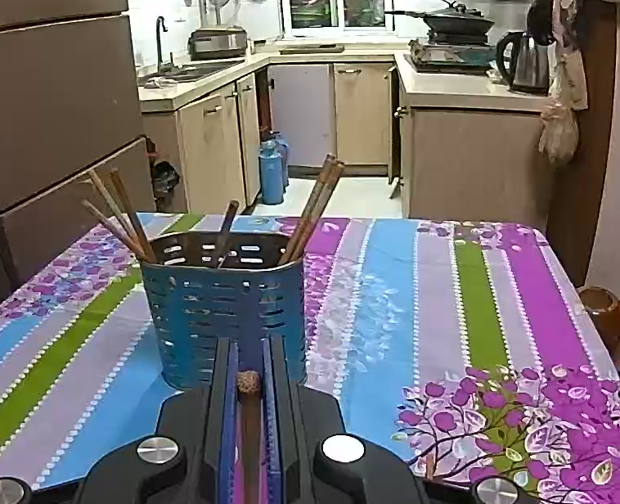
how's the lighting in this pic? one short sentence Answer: the room is brightly lit and things are easy to see.
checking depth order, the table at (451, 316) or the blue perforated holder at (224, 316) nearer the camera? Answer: blue perforated holder
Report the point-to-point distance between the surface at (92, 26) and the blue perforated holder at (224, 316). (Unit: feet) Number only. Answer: 3.0
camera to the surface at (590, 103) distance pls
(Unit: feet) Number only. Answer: 4.1
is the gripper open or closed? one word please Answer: closed
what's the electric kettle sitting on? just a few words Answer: the kitchen counter
